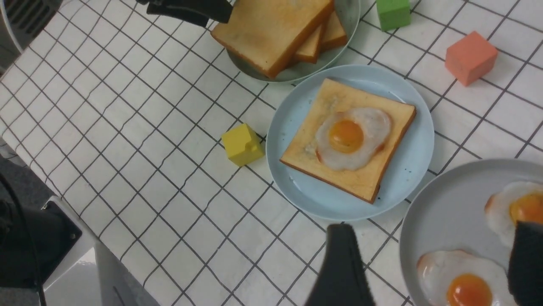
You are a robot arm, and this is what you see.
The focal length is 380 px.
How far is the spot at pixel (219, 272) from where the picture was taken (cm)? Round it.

The camera is 45 cm from the spot at pixel (219, 272).

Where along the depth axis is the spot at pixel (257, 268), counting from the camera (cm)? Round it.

The spot at pixel (257, 268) sits about 43 cm away.

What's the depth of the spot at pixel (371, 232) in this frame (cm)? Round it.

About 41 cm from the camera.

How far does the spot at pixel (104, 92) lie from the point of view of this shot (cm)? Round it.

It's about 61 cm away.

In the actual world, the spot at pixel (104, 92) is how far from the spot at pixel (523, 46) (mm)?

Approximately 573 mm.

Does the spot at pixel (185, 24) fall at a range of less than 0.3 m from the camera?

no

